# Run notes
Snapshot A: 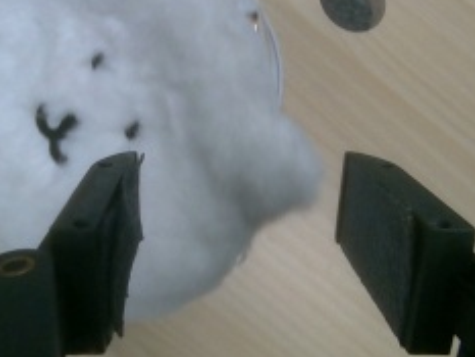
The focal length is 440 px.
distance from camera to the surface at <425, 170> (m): 0.306
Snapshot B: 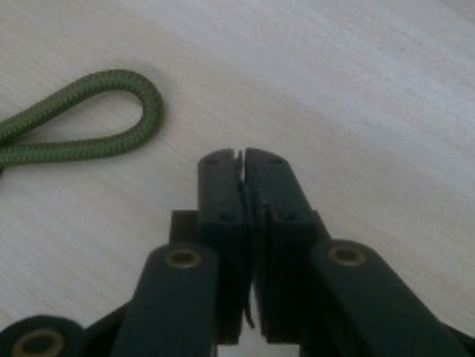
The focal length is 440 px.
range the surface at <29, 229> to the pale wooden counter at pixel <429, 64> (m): 0.143
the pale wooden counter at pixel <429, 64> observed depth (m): 0.136
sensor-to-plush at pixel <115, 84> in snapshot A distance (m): 0.143
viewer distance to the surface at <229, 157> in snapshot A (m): 0.124
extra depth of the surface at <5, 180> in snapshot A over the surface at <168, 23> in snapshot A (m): 0.028
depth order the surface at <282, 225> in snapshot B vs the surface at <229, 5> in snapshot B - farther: surface at <229, 5> in snapshot B
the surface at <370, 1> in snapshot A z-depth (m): 0.315
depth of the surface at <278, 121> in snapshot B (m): 0.142
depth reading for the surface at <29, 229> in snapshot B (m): 0.154
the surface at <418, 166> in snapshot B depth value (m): 0.137
